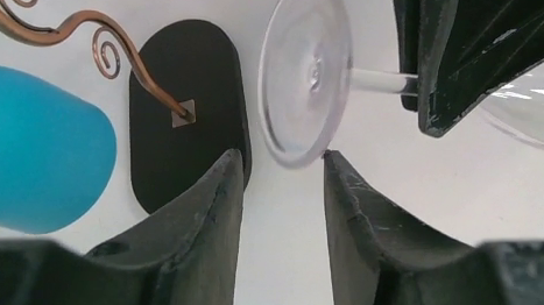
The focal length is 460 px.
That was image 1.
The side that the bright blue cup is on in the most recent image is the left.
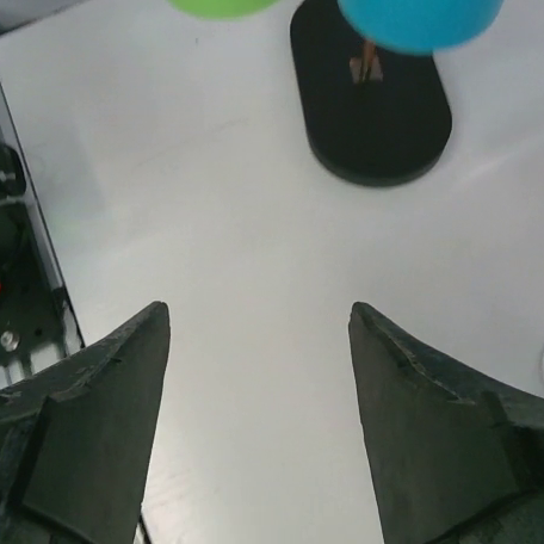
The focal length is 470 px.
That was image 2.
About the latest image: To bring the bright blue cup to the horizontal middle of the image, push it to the left.
